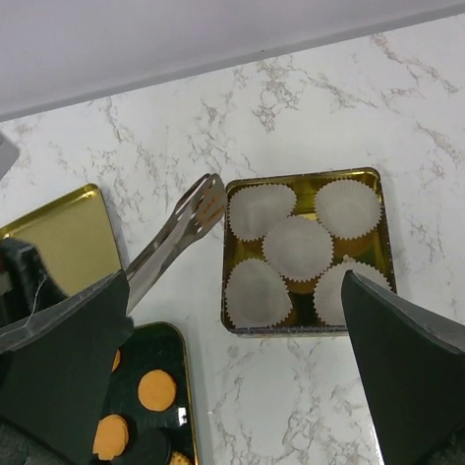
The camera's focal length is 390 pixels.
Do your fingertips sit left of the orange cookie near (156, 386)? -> No.
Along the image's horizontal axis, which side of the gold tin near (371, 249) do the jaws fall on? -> left
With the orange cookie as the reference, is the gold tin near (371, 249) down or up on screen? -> up
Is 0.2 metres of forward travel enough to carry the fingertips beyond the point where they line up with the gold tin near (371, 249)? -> Yes.
